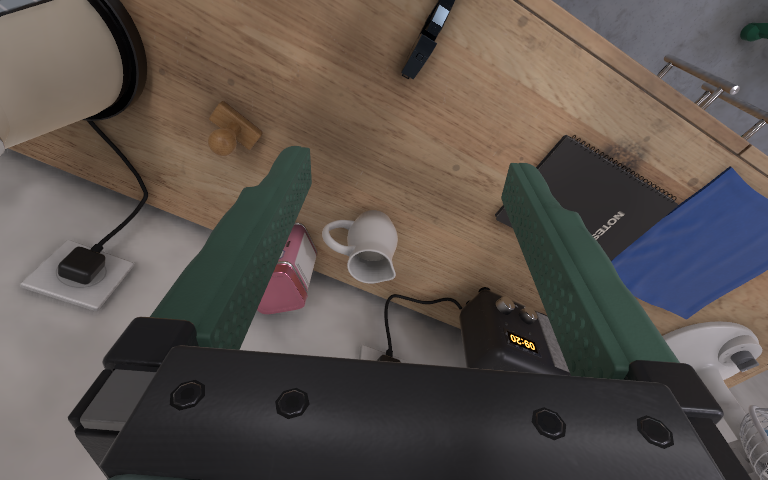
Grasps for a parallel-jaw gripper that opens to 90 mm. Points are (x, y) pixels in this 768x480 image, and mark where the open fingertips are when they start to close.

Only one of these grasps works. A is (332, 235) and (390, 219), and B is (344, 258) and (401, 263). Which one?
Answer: B

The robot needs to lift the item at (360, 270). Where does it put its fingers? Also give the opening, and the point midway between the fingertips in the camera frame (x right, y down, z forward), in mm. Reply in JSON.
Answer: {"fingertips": [[342, 259], [400, 243]], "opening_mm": 89, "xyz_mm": [-19, 17, 561]}

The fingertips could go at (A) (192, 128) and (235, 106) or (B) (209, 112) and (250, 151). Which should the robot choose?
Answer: B

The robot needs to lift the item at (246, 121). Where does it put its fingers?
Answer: [[206, 117], [247, 153]]

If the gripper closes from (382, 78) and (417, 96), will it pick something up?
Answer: No

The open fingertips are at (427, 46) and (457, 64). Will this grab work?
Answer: No

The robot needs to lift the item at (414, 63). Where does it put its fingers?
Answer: [[402, 45], [432, 63]]

